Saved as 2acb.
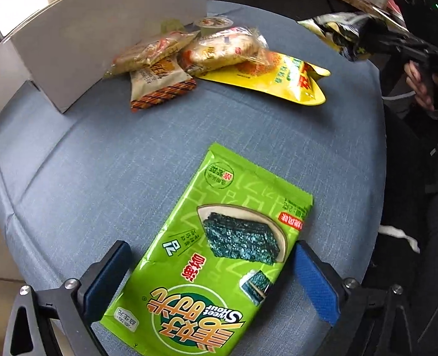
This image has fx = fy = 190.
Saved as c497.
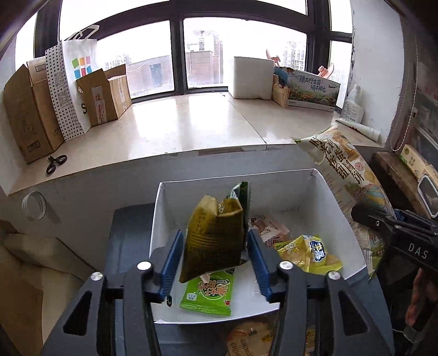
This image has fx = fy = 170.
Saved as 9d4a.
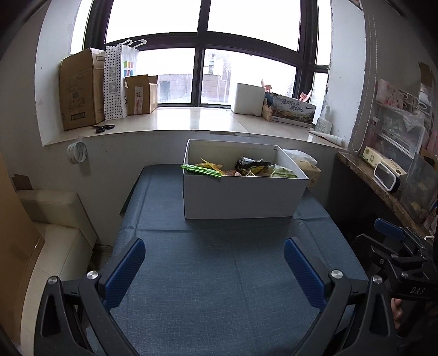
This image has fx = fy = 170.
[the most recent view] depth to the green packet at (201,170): 12.8 in.
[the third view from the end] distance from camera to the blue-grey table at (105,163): 5.4 in.
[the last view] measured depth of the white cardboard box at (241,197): 14.2 in.
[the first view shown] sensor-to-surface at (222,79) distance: 6.6 in.
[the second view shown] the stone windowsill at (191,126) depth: 15.6 in.
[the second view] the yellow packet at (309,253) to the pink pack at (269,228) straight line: 3.5 in.
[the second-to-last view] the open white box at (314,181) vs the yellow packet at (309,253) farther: The open white box.
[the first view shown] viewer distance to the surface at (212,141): 5.8 in.
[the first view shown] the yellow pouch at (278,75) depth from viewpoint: 6.2 in.
